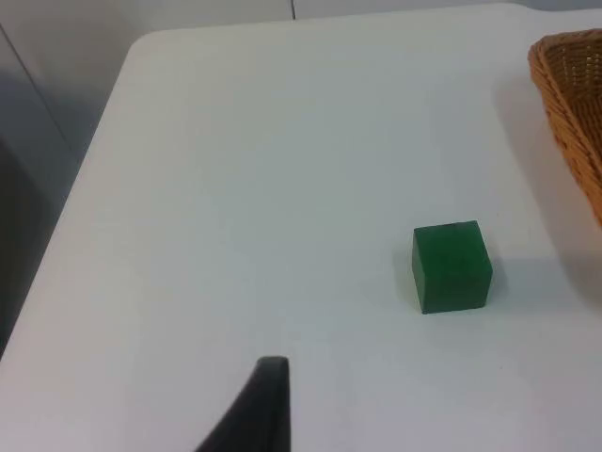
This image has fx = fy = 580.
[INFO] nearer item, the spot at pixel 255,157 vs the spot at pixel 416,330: The spot at pixel 416,330.
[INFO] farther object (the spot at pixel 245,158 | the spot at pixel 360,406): The spot at pixel 245,158.
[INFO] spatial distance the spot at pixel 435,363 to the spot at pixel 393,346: 3.3cm.
